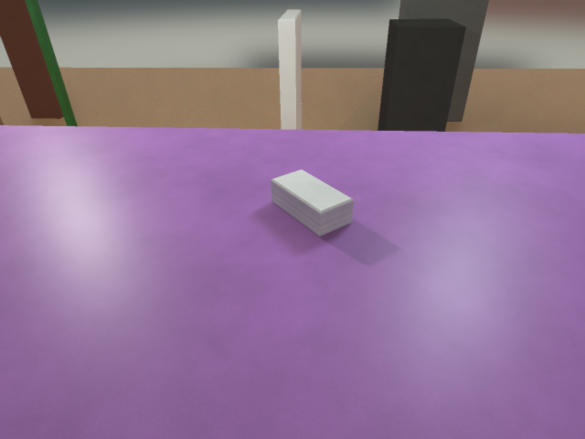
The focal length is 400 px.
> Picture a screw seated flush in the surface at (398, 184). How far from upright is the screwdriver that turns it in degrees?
0
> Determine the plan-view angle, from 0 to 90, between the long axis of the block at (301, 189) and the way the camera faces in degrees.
35
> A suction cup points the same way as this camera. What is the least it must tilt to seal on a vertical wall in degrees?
33
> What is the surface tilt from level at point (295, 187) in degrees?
1
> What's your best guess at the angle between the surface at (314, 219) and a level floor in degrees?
90
